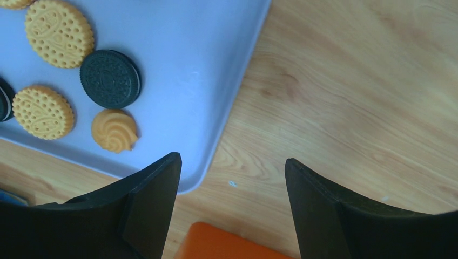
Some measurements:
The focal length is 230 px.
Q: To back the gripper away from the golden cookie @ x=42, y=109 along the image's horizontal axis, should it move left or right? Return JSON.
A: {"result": "right"}
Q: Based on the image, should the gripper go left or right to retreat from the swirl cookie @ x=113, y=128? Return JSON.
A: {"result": "right"}
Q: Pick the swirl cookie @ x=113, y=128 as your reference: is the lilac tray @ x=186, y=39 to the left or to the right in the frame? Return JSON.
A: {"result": "right"}
